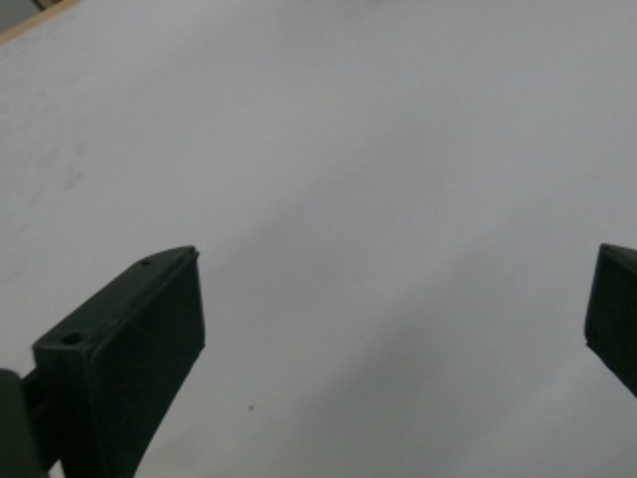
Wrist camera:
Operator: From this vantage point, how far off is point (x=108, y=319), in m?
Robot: 0.069 meters from the camera.
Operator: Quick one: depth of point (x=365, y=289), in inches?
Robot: Estimated at 6.5 inches.
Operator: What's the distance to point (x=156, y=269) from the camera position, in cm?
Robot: That's 8.6 centimeters.
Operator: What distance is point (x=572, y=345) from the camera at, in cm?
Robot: I'd estimate 13.6 centimeters.
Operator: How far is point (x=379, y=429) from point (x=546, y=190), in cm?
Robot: Around 11.0 centimeters.
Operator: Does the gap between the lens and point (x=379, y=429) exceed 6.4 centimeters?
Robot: Yes
